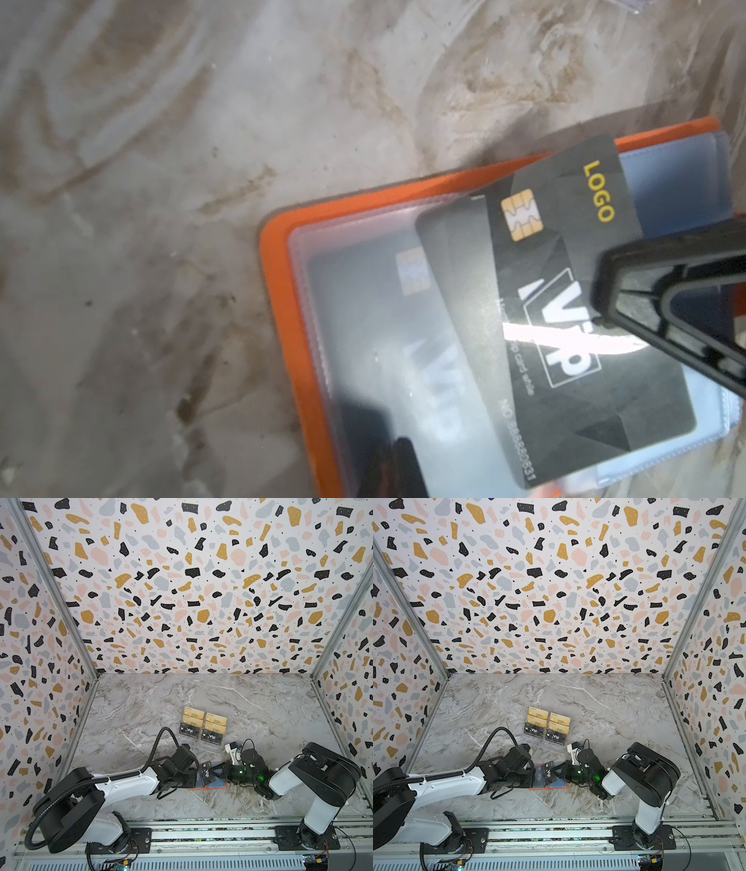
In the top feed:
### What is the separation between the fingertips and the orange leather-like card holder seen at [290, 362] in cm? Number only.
3.5

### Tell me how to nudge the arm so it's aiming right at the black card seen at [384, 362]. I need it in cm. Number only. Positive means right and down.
[-0.1, -1.9]

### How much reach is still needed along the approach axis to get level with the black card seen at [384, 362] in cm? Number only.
1.4

